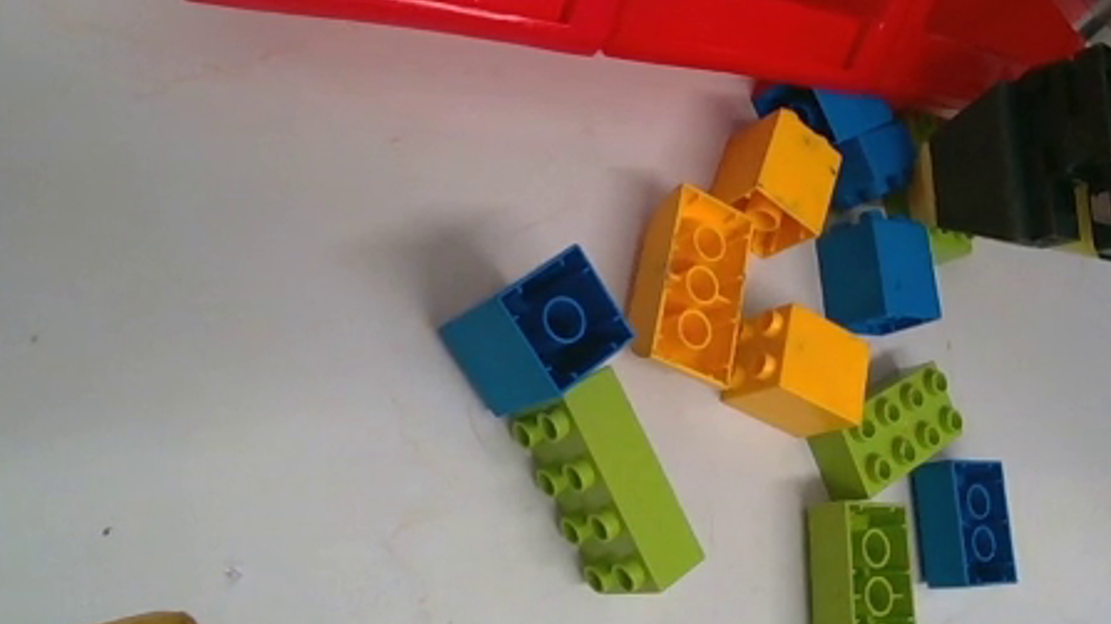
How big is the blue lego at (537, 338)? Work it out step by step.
Actual span ≈ 4.7 cm
Opposite edges: (469, 380), (610, 295)
Span in pixels = √((610 − 469)² + (380 − 295)²) = 165 px
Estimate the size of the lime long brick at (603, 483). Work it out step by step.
Actual span ≈ 5.9 cm
Opposite edges: (562, 402), (658, 590)
Span in pixels = √((658 − 562)² + (590 − 402)²) = 211 px
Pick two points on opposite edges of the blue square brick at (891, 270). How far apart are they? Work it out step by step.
Actual span ≈ 4.3 cm
Opposite edges: (822, 281), (933, 264)
Span in pixels = √((933 − 822)² + (281 − 264)²) = 112 px
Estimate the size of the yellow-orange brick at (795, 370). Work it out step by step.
Actual span ≈ 4.6 cm
Opposite edges: (738, 354), (862, 389)
Span in pixels = √((862 − 738)² + (389 − 354)²) = 129 px
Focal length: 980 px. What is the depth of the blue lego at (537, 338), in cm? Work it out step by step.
Distance from the camera = focal length × actual span ÷ span in pixels = 980 × 4.7 ÷ 165 = 27.9 cm
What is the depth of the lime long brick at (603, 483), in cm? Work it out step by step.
Distance from the camera = focal length × actual span ÷ span in pixels = 980 × 5.9 ÷ 211 = 27.4 cm
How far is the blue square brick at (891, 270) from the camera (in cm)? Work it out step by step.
Distance from the camera = focal length × actual span ÷ span in pixels = 980 × 4.3 ÷ 112 = 37.6 cm
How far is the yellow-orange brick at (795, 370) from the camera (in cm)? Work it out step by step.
Distance from the camera = focal length × actual span ÷ span in pixels = 980 × 4.6 ÷ 129 = 34.9 cm
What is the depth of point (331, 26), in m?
0.288
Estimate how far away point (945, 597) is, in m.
0.385
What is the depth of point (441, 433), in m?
0.277
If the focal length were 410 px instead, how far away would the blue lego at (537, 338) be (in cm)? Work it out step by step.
Distance from the camera = focal length × actual span ÷ span in pixels = 410 × 4.7 ÷ 165 = 11.7 cm
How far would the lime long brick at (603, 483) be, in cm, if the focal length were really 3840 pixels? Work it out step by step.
Distance from the camera = focal length × actual span ÷ span in pixels = 3840 × 5.9 ÷ 211 = 107.4 cm
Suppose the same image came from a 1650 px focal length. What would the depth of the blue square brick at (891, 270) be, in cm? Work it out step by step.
Distance from the camera = focal length × actual span ÷ span in pixels = 1650 × 4.3 ÷ 112 = 63.3 cm
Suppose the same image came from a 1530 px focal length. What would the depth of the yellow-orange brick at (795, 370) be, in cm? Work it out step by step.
Distance from the camera = focal length × actual span ÷ span in pixels = 1530 × 4.6 ÷ 129 = 54.6 cm
